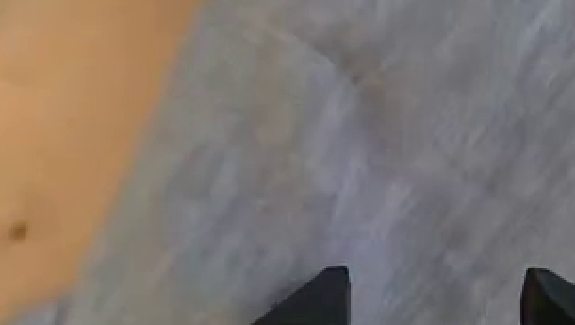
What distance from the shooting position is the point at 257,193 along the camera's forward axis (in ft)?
0.426

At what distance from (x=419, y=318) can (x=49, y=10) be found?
106mm

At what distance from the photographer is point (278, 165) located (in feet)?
0.423

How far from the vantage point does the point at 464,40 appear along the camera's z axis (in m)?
0.119

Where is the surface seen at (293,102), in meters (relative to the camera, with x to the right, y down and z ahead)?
(0.002, -0.012, 0.129)

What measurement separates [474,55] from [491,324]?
53 mm

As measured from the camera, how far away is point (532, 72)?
0.375ft

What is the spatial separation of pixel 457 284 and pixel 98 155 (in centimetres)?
8.3

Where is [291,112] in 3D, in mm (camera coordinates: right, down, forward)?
(1, -10, 129)

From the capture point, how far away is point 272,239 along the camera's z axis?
128 mm

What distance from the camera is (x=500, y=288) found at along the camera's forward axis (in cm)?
11.3

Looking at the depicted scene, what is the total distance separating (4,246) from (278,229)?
0.214 feet

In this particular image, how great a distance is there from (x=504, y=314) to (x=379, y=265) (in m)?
0.026

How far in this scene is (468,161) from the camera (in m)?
0.117

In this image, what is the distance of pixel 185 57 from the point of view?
13.7 centimetres

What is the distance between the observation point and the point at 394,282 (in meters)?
0.120

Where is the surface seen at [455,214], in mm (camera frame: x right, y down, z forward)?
(33, 10, 117)

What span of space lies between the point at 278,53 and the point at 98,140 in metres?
0.045
